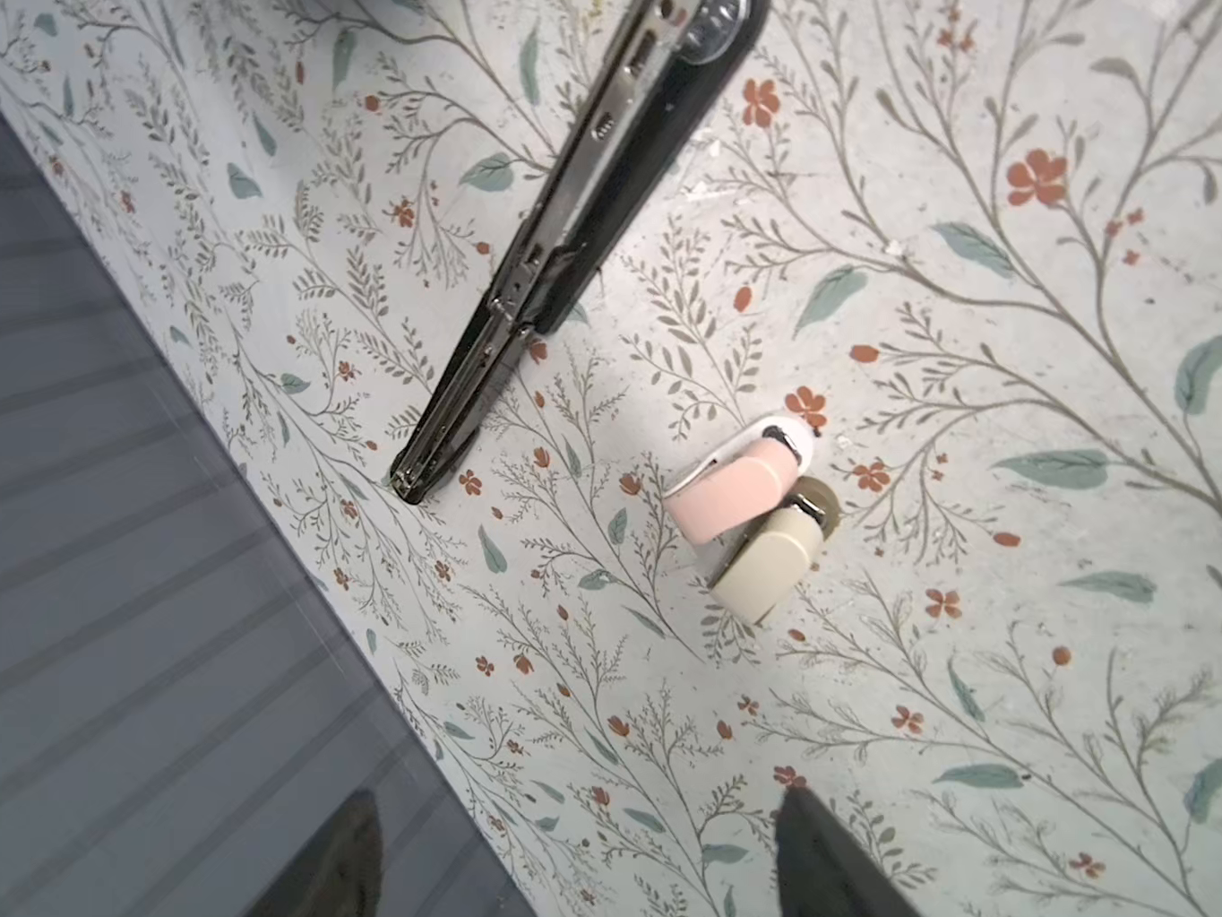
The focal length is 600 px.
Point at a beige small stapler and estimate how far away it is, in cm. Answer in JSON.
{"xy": [775, 557], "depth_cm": 23.2}
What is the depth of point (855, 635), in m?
0.273
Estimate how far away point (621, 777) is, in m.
0.405
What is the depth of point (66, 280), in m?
0.512
